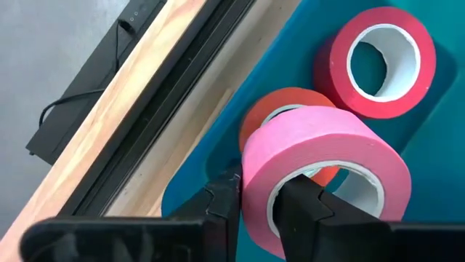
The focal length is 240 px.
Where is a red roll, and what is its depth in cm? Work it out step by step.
Location: (385, 28)
Opposite edges: (339, 31), (420, 99)
Apparent size = √((420 − 339)² + (99 − 31)²) = 106 px
Actual size ≈ 6.0 cm
Distance from the camera = focal length × actual size ÷ apparent size = 240 × 6.0 ÷ 106 = 13.6 cm
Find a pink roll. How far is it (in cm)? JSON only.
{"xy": [315, 137], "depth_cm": 7.6}
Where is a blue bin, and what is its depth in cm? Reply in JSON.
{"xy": [423, 133], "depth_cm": 16.0}
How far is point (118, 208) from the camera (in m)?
0.15
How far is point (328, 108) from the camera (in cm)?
9.4
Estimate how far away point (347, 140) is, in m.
0.08
